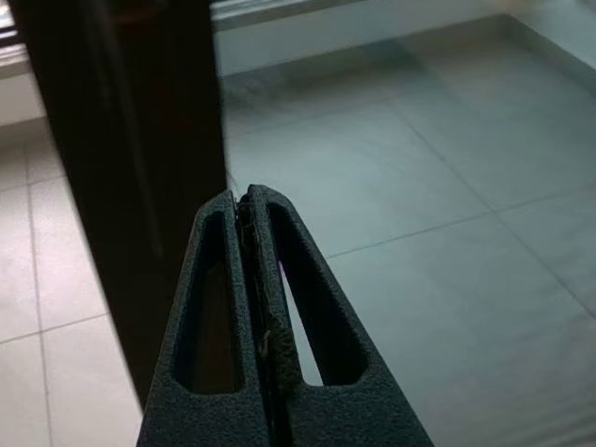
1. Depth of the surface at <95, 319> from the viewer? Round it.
About 5 ft.
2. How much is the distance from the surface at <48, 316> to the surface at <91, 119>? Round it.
Around 4 ft, point to point.
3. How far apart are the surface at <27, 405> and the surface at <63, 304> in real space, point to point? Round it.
Straight line: 1 ft.
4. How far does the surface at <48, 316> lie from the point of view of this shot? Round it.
I'd say 5 ft.
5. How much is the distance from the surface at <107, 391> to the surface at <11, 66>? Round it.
The distance is about 3 ft.
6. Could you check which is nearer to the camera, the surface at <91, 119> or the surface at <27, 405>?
That would be the surface at <91, 119>.
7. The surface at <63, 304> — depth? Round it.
5 ft from the camera.
